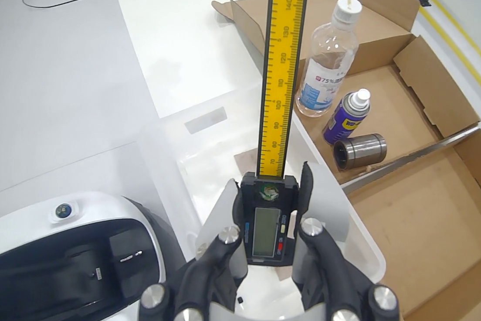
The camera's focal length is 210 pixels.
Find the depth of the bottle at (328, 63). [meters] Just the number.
0.276
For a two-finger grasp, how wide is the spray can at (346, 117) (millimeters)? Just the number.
42
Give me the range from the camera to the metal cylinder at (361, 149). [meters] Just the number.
0.329
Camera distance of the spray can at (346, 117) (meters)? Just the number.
0.302
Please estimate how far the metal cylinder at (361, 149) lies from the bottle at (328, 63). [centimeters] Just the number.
13.7
